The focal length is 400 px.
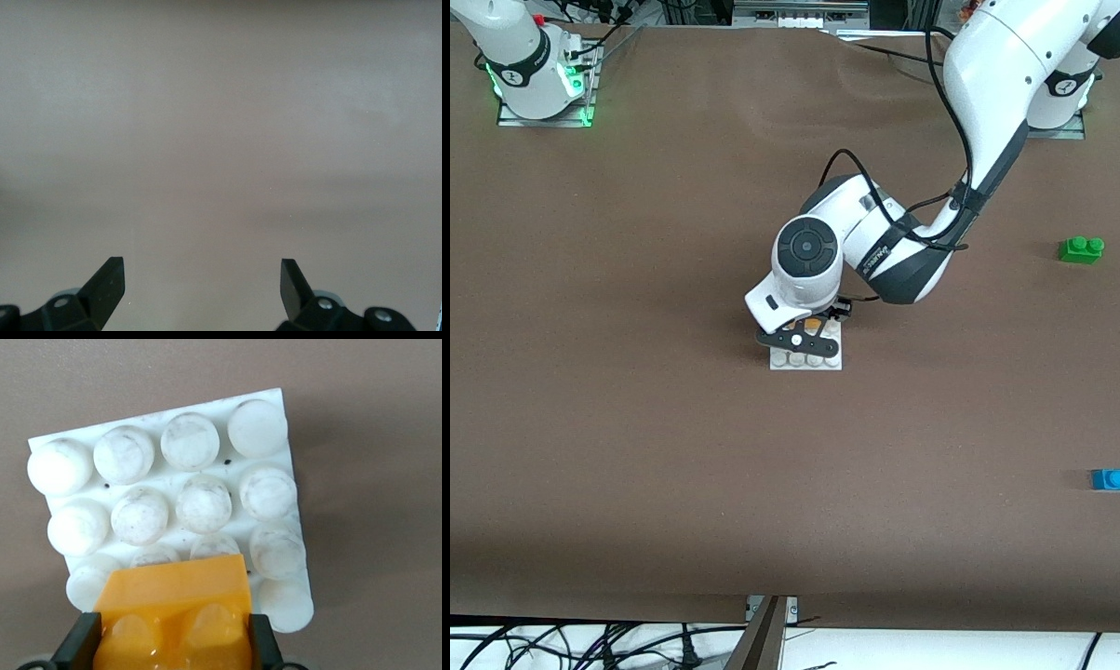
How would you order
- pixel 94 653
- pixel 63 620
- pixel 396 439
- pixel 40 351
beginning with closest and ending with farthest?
pixel 94 653 → pixel 40 351 → pixel 396 439 → pixel 63 620

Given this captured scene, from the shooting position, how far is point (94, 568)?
0.205m

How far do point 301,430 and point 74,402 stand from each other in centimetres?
11.7

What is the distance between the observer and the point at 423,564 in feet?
0.770

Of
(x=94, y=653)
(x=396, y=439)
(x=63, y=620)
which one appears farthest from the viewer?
(x=63, y=620)

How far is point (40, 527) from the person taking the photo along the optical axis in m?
0.215

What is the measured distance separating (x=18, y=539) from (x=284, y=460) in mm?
151

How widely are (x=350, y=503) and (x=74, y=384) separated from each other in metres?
0.157

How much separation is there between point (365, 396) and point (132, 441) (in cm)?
11.9

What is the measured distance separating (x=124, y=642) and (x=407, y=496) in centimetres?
16.6

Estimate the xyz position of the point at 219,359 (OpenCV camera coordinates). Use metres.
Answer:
(-0.001, -0.071, 0.194)

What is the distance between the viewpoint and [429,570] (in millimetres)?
236

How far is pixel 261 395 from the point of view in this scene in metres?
0.198

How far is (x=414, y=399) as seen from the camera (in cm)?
20.6

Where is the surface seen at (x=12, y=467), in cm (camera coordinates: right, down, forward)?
(-11.0, -2.0, 20.4)

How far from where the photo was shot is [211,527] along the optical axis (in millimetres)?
197

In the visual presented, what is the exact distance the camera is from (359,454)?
213 millimetres

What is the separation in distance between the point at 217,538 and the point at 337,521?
0.225 ft

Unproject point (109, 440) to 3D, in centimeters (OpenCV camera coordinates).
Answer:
(-5.2, -3.0, 18.3)

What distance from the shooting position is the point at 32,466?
7.24 inches

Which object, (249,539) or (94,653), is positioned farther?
(249,539)

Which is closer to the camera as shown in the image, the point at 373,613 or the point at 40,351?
the point at 40,351
